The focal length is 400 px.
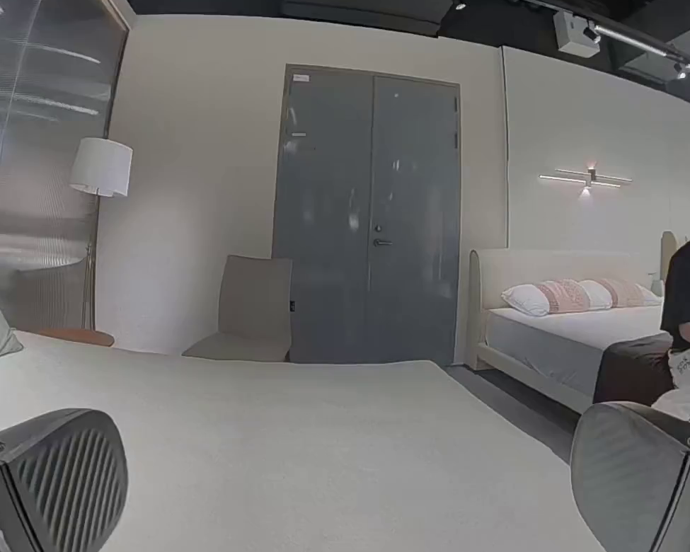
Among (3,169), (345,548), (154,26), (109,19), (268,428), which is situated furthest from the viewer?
(154,26)

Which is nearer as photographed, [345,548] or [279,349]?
[345,548]

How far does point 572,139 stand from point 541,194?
67.1 centimetres

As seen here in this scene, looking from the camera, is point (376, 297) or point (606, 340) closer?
point (606, 340)

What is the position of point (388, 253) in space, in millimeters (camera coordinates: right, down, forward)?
(325, -170, 3020)

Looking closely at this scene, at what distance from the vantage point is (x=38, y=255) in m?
1.922

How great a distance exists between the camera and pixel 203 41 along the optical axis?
2695 mm

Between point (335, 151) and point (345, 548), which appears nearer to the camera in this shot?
point (345, 548)

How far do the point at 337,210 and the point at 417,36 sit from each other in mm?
1652

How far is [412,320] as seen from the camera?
3087 mm

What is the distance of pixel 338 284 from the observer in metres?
2.987

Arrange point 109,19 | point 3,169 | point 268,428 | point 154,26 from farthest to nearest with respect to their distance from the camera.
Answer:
point 154,26 → point 109,19 → point 3,169 → point 268,428

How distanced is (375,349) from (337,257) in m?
0.762

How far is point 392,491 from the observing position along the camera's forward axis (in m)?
0.625

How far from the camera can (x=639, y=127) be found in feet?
10.716

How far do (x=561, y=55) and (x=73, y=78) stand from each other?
13.780ft

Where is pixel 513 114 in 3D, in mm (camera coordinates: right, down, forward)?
(1455, -1354, 3056)

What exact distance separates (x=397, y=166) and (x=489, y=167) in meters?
0.796

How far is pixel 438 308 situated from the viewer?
10.201 feet

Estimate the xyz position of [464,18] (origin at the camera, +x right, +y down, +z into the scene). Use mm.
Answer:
(1084, -2291, 2998)

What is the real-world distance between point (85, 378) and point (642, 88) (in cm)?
513.7

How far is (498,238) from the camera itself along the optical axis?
10.269 feet

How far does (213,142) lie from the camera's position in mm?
2770
